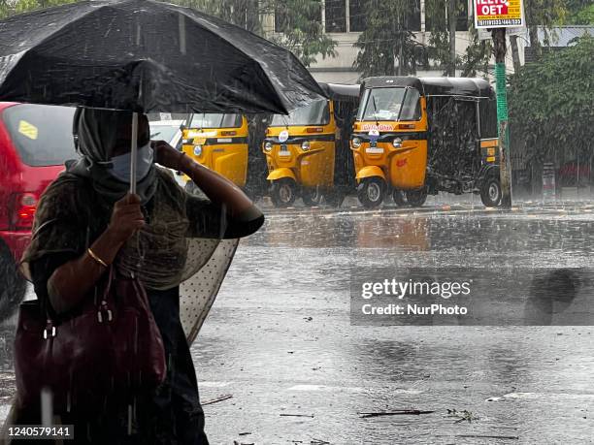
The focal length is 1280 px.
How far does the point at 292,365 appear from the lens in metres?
8.26

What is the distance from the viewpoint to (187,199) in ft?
13.6

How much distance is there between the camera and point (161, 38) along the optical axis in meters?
3.73

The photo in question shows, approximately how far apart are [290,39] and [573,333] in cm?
3393

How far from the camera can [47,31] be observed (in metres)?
3.79

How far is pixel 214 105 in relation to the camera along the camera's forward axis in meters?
3.84

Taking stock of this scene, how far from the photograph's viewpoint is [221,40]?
3883 millimetres

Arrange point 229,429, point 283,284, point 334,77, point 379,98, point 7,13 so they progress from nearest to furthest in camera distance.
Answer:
point 229,429, point 283,284, point 379,98, point 7,13, point 334,77

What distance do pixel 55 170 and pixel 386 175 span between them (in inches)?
645

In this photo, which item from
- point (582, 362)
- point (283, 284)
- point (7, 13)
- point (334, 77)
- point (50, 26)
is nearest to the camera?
point (50, 26)

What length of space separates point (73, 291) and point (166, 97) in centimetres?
60

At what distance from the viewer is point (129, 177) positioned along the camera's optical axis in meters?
3.75

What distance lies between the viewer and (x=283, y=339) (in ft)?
30.5

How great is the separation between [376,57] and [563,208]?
1939 centimetres

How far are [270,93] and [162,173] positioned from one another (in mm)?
424

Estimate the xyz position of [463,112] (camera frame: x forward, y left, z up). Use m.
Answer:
(27.19, -3.52, 2.32)

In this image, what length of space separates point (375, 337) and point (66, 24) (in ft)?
19.5

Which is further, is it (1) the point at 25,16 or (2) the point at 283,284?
(2) the point at 283,284

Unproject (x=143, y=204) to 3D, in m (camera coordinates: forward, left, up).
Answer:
(3.87, 0.46, 0.06)

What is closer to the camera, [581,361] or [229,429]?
[229,429]

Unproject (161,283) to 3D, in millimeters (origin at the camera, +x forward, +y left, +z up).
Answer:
(3867, 408, -184)

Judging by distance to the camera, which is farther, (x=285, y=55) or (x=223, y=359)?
(x=223, y=359)

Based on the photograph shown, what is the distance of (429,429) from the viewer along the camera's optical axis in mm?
6426
